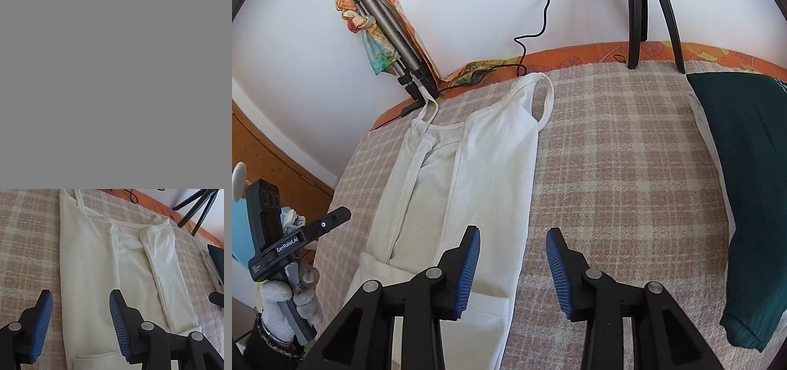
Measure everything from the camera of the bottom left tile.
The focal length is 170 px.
- extra camera distance the spot at (37,207) compared to the spot at (5,335): 14 centimetres
- depth at the spot at (23,221): 18 centimetres
- z offset the spot at (168,298) from the spot at (57,286): 8 centimetres
- depth to the spot at (161,333): 8 centimetres
